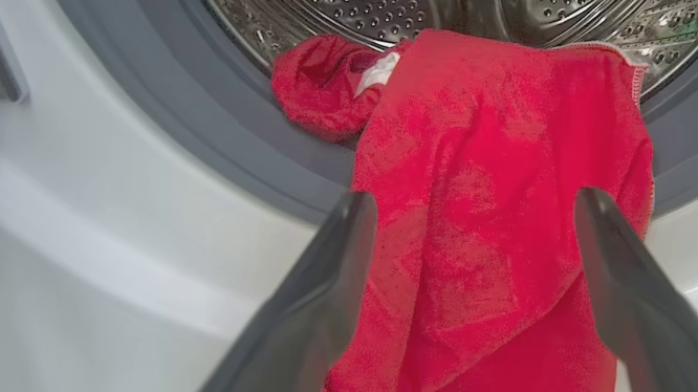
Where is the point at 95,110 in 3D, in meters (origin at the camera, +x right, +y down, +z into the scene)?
(-0.102, -0.036, 0.238)

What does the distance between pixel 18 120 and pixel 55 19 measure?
52mm

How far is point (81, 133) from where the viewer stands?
0.246m

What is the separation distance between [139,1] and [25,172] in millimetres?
95

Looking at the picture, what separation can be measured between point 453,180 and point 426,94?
42 mm

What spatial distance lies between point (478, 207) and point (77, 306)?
0.206 meters

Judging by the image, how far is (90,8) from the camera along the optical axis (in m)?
0.209

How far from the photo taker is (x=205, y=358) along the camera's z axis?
314mm

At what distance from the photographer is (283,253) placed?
0.949 feet

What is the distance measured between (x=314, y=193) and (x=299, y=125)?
0.040 metres

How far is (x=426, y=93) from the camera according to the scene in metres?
0.234

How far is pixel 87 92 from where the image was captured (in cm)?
23.3

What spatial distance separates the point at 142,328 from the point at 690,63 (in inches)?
13.00

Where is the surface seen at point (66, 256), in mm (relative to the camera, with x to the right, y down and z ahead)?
(-128, 27, 274)

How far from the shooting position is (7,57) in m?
0.220

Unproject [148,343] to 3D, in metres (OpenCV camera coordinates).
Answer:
(-0.103, 0.077, 0.309)

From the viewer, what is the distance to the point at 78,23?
0.212m

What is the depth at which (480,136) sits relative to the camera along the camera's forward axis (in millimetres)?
228
